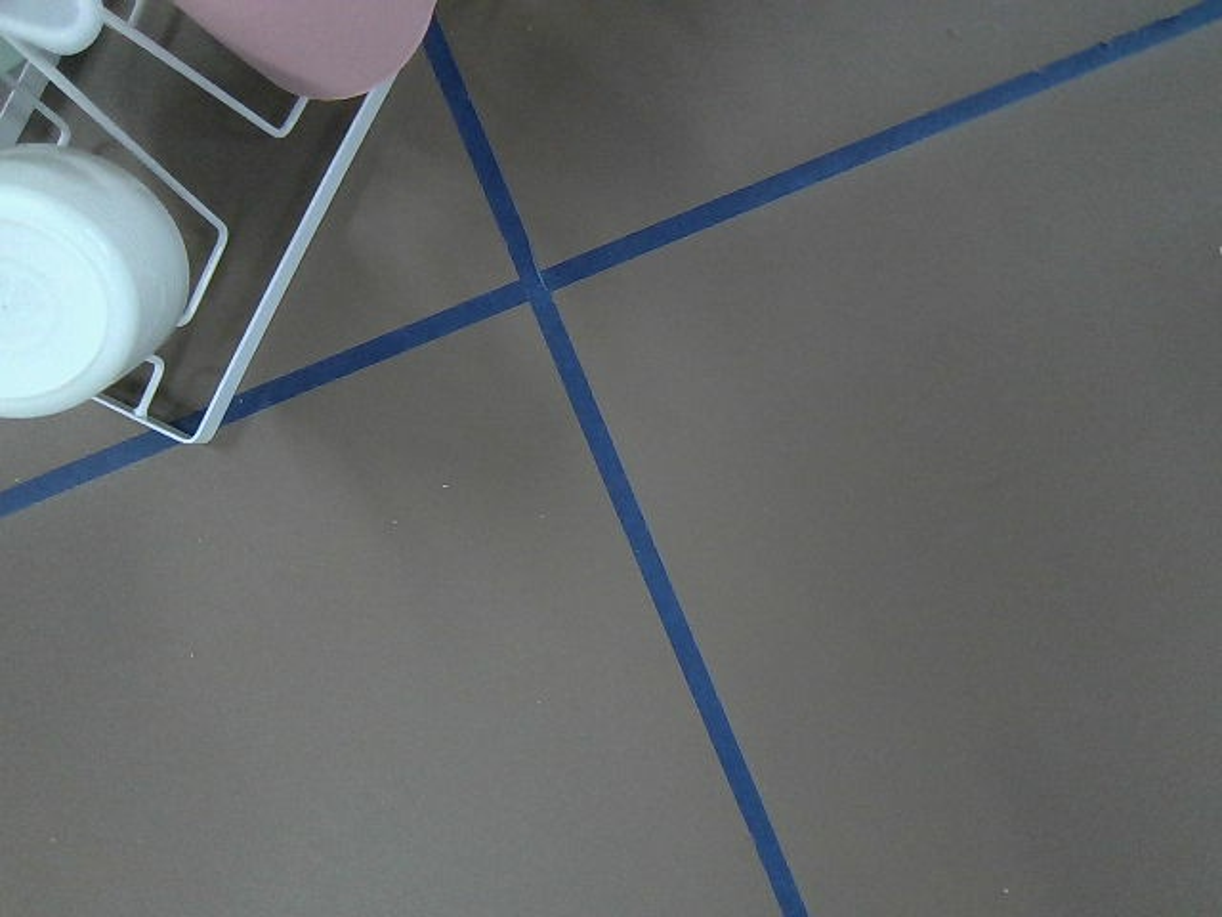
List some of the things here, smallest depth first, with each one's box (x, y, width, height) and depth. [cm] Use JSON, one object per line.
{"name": "white mug", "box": [0, 145, 189, 273], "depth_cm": 22.4}
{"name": "pink bowl", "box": [178, 0, 257, 99], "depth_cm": 28.6}
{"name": "white dish rack", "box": [0, 0, 393, 443], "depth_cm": 35.2}

